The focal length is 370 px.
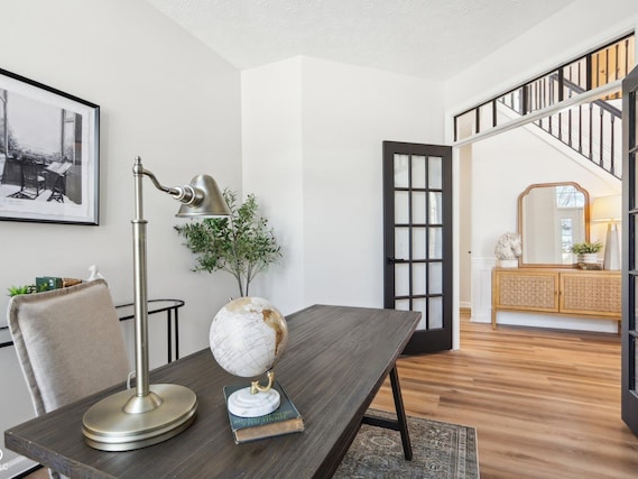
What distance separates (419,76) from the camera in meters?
3.62

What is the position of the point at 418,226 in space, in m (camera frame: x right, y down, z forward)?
(0.97, -0.13, 3.60)

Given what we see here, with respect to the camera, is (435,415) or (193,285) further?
(193,285)

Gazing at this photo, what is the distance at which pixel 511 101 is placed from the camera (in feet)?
11.1

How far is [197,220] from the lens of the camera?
2.85 m

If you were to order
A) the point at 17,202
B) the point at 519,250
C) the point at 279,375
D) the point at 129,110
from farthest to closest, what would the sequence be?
the point at 519,250 → the point at 129,110 → the point at 17,202 → the point at 279,375

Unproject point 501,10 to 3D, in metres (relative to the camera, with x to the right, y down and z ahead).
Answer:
(1.29, -1.62, 2.63)

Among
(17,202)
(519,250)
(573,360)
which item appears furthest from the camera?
(519,250)

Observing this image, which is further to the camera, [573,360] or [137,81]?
[573,360]

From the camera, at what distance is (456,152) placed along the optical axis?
12.3 ft

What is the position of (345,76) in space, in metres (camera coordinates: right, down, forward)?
(0.25, -1.49, 3.39)

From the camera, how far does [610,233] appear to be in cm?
424

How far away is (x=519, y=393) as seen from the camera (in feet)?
8.93

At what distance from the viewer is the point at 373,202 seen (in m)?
3.50

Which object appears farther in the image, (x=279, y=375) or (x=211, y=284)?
(x=211, y=284)

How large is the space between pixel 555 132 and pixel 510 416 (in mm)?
3889

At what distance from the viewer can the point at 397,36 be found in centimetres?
294

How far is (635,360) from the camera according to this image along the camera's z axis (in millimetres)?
2151

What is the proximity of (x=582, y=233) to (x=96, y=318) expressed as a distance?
520 cm

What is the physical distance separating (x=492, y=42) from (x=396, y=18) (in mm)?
927

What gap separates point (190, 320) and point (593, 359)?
143 inches

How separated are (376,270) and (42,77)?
2784 mm

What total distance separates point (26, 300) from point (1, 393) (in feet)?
3.56
